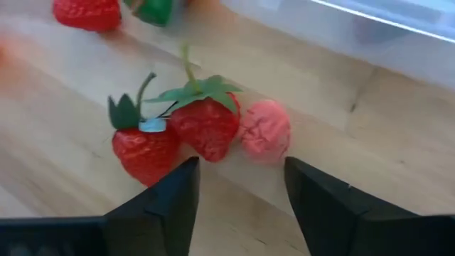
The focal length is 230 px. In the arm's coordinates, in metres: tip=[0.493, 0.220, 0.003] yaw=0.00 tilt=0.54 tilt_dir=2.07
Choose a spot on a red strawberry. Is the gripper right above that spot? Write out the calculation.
Red strawberry: pixel (207, 126)
Where the gripper would land: (251, 167)
Error right in the picture ~ -0.015 m
Error up in the picture ~ 0.018 m
Picture right, in the arm's axes = (cos(yaw), sin(yaw)) = (cos(0.00), sin(0.00)) = (1.000, 0.000)
Picture up, in the arm's axes = (-sin(yaw), cos(yaw)) = (0.000, 1.000)
Move = error right * picture right + error up * picture up = -0.015 * (1.000, 0.000) + 0.018 * (0.000, 1.000) = (-0.015, 0.018) m
Target = tip + move = (0.493, 0.220) + (-0.015, 0.018) = (0.478, 0.238) m
Length of the move = sqrt((-0.015)**2 + 0.018**2) = 0.023 m
Lined up (within 0.02 m)? 0.023 >= 0.02, so no
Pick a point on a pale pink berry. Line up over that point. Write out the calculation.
Pale pink berry: pixel (265, 131)
Where the gripper would land: (251, 167)
Error right in the picture ~ 0.009 m
Error up in the picture ~ 0.016 m
Picture right, in the arm's axes = (cos(yaw), sin(yaw)) = (cos(0.00), sin(0.00)) = (1.000, 0.000)
Picture up, in the arm's axes = (-sin(yaw), cos(yaw)) = (0.000, 1.000)
Move = error right * picture right + error up * picture up = 0.009 * (1.000, 0.000) + 0.016 * (0.000, 1.000) = (0.009, 0.016) m
Target = tip + move = (0.493, 0.220) + (0.009, 0.016) = (0.502, 0.236) m
Length of the move = sqrt(0.009**2 + 0.016**2) = 0.018 m
Lined up to begin with (within 0.02 m)? 0.018 < 0.02, so yes
